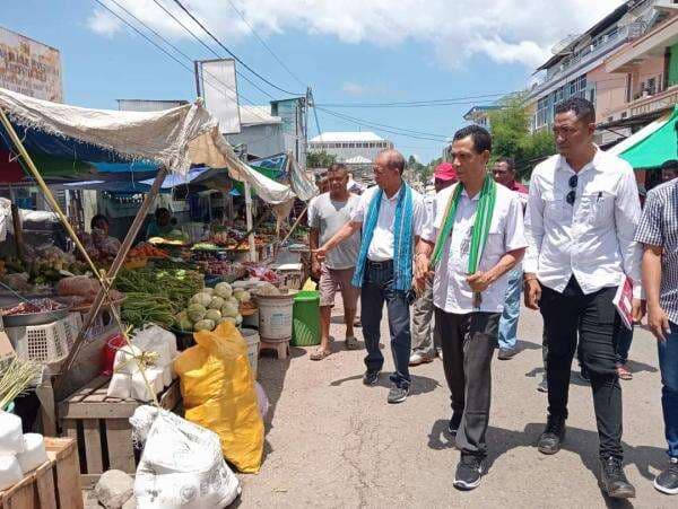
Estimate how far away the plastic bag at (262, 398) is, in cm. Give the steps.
Edge pixels: (257, 381), (266, 417)
Actual span ≈ 28.1 cm
Span in the image = √((266 − 257)² + (417 − 381)²) = 37 px
Focal length ≈ 510 px
Depth = focal length × actual span ÷ span in the image = 510 × 28.1 ÷ 37 = 387.3 cm
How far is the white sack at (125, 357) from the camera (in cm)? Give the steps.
Edge pixels: (127, 345), (127, 373)
Actual span ≈ 18.2 cm
Span in the image = 373 − 345 = 28 px
Depth = focal length × actual span ÷ span in the image = 510 × 18.2 ÷ 28 = 331.5 cm
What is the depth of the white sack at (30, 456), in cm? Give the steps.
Edge pixels: (25, 433), (25, 474)
Actual span ≈ 18.9 cm
Span in the image = 474 − 433 = 41 px
Depth = focal length × actual span ÷ span in the image = 510 × 18.9 ÷ 41 = 235.1 cm
